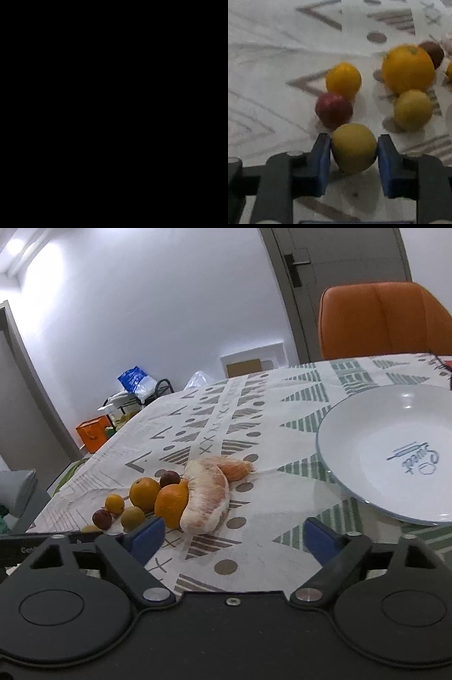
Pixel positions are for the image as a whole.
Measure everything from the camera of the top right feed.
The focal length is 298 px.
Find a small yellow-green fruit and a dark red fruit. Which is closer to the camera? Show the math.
Small yellow-green fruit: pixel (354, 147), depth: about 14.1 cm
Dark red fruit: pixel (333, 110), depth: about 17.8 cm
Comparison: 14.1 < 17.8
Answer: small yellow-green fruit
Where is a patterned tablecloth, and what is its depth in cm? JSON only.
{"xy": [239, 52], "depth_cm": 21.9}
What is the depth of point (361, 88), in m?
0.218
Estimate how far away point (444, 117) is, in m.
0.211
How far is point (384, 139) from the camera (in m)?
0.131
